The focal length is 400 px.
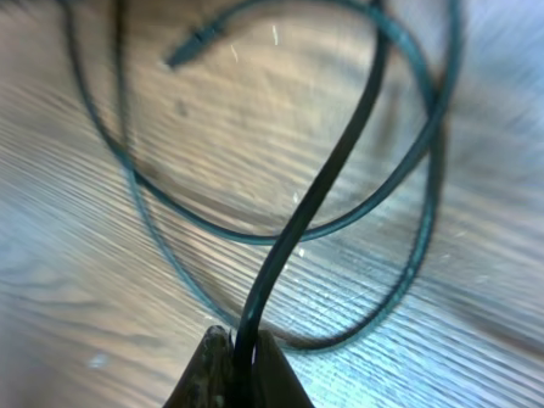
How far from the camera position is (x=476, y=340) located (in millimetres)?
143

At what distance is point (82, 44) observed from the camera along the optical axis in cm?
20.5

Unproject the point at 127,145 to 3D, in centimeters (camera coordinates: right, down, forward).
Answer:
(-7.5, -3.0, 20.1)

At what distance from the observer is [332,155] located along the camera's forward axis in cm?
15.3

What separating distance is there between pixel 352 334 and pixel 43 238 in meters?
0.200

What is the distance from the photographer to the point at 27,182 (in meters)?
0.244

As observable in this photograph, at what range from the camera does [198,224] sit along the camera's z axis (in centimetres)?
18.8

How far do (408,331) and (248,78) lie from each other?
0.119 m

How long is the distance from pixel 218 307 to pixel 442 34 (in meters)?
0.146

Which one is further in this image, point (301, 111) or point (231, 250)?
point (231, 250)

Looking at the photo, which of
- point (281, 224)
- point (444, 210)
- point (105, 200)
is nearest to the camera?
point (444, 210)

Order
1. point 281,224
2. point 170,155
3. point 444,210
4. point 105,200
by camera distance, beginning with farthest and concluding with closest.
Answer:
point 105,200, point 170,155, point 281,224, point 444,210

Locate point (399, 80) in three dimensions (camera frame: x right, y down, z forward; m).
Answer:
(0.045, -0.043, 0.141)

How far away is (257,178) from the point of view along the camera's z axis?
17.1 centimetres

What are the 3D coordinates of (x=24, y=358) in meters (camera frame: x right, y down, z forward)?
(-0.180, 0.113, 0.276)

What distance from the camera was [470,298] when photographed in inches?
5.57

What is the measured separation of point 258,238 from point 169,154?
6.1 centimetres

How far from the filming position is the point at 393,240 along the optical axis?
5.90 inches

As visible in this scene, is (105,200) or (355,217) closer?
(355,217)

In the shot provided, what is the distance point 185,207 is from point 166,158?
0.085 ft

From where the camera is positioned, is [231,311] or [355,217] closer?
[355,217]

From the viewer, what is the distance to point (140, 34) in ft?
0.612

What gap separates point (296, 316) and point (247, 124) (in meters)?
0.085
